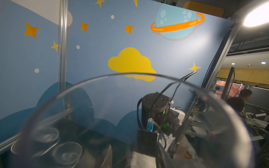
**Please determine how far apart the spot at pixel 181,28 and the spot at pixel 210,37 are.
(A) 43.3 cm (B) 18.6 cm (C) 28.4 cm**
B

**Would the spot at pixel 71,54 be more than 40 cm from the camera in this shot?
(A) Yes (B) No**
A

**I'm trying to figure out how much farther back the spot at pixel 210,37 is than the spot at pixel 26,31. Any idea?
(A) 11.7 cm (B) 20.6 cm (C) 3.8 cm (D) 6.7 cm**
A

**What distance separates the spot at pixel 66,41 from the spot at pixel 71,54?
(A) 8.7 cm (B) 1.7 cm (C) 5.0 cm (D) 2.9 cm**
A

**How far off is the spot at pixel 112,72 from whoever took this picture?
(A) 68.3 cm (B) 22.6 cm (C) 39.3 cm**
A

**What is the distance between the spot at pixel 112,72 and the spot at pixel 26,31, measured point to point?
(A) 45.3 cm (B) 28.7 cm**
A

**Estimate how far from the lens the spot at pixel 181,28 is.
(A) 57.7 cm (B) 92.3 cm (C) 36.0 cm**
A

